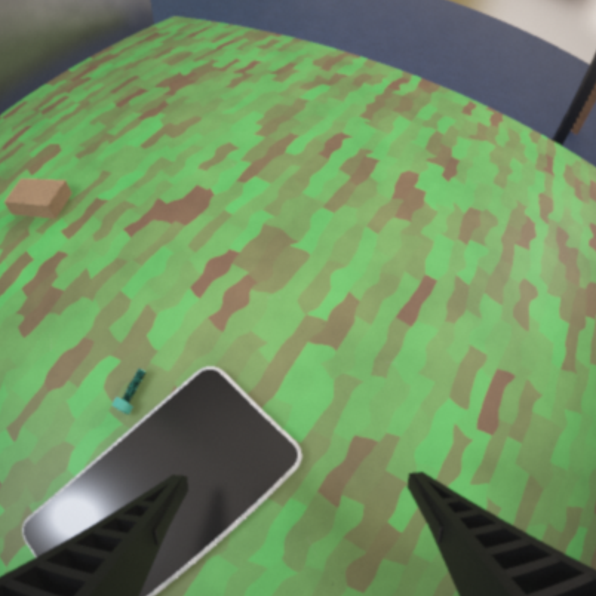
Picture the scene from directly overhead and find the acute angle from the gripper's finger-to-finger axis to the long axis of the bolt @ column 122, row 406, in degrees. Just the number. 68
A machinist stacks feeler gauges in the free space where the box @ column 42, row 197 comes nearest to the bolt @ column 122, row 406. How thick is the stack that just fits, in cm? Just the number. 16.4
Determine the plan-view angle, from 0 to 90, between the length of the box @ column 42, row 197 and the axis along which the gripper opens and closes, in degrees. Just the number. 10
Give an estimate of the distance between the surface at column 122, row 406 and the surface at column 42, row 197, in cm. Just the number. 19.5
